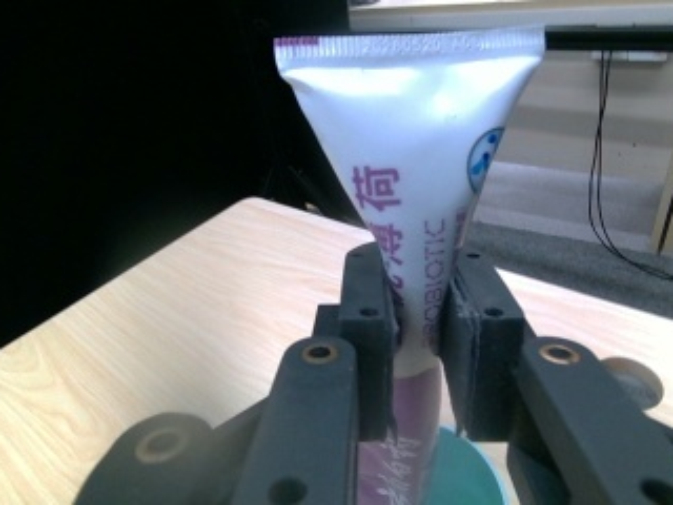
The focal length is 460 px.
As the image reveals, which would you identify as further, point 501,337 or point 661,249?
point 661,249

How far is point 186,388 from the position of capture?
1.388ft

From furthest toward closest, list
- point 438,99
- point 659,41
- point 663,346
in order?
point 659,41 → point 663,346 → point 438,99

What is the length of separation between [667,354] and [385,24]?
1.28 metres

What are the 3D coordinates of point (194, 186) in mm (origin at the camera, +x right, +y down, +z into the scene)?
(-356, -168, 1183)

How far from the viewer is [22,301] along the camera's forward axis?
0.97 meters

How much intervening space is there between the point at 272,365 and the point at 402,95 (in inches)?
15.31

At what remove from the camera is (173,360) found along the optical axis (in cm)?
45.6

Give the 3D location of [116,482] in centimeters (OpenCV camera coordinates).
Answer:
(-2.4, 2.6, 5.2)

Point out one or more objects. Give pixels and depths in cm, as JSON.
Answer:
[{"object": "mug", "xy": [457, 474], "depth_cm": 23.4}, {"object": "tube", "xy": [415, 167], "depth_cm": 7.0}]

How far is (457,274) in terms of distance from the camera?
9.1 centimetres

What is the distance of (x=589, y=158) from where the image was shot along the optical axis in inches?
54.46

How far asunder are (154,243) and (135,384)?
761mm

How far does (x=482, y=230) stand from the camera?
176.9 centimetres

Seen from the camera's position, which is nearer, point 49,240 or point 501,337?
point 501,337

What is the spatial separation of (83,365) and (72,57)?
71.2 centimetres

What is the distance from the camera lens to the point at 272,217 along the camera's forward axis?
2.158 feet

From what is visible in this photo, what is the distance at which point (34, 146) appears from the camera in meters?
0.92
